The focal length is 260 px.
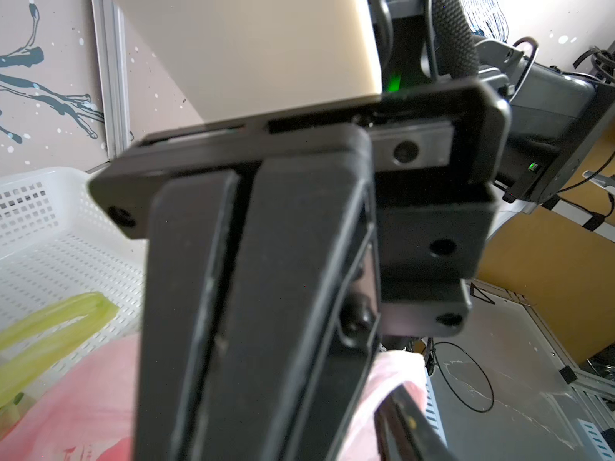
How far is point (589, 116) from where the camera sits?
9.54 inches

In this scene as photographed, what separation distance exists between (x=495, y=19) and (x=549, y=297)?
0.814 meters

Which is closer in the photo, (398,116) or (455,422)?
(398,116)

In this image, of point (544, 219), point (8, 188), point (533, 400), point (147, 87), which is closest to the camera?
point (8, 188)

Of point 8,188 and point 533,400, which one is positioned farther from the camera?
point 533,400

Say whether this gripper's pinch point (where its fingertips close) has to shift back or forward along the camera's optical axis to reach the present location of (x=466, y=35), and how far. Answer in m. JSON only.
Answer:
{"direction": "forward", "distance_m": 0.026}

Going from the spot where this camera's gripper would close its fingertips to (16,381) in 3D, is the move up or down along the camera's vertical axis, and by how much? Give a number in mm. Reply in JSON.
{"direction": "down", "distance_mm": 42}

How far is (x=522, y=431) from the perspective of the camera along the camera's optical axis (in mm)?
475

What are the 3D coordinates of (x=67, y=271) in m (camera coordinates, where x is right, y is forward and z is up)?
(-0.394, 0.425, -0.062)

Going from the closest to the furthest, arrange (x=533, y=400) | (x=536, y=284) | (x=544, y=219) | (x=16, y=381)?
(x=16, y=381), (x=533, y=400), (x=544, y=219), (x=536, y=284)

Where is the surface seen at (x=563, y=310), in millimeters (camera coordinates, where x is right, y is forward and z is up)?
(864, 877, -254)

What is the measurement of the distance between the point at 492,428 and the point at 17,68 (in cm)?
106.2

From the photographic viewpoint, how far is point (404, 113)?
6.0cm

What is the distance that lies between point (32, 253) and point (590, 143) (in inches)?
30.27

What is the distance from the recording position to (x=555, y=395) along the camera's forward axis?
22.21 inches

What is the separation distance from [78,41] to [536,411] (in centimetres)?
120.7

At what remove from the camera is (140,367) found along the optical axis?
0.039 metres

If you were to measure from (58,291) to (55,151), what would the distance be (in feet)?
1.248

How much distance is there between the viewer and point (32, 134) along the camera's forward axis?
53.5cm

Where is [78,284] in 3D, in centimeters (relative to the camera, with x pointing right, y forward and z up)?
(-36.4, 41.3, -8.0)

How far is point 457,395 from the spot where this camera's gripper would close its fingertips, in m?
0.540

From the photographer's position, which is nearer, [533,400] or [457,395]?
[457,395]

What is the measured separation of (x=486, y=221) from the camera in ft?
0.197

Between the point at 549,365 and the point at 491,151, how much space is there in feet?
2.798

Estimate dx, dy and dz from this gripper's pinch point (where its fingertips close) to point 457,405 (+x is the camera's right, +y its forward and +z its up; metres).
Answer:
(0.270, 0.376, -0.246)

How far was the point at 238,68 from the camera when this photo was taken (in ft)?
0.195

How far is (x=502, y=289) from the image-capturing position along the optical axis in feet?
2.749
